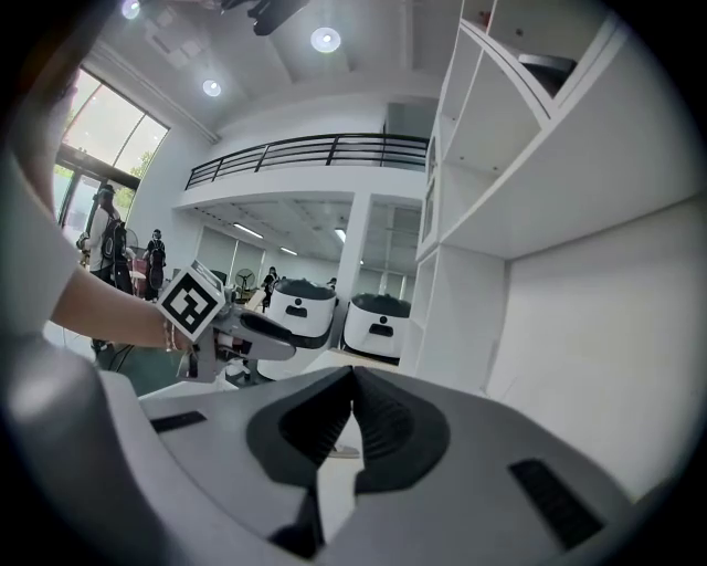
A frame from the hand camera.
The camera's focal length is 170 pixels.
- the spot at (498, 210) depth (from camera) (feet): 0.7
- viewer distance to the mezzanine railing at (308, 149) (feet): 8.1
- the spot at (248, 205) z distance from camera (feet): 10.6
- spatial distance the spot at (376, 285) to the spot at (478, 258) (feet): 16.1
- the spot at (319, 223) camera depth (feet): 12.8
- deeper object, the spot at (478, 258) vs the spot at (376, 285): spot at (376, 285)
